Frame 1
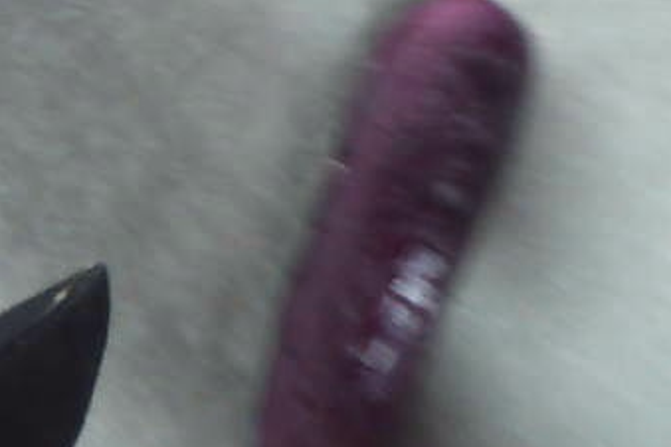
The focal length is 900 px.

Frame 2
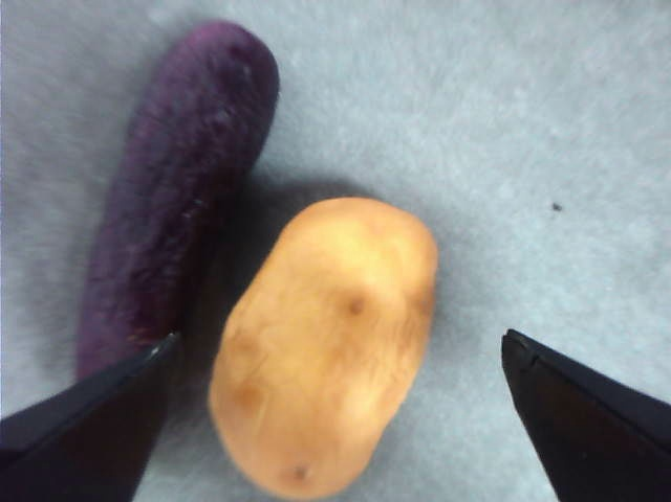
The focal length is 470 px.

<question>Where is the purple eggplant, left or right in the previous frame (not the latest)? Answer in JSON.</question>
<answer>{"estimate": "right"}</answer>
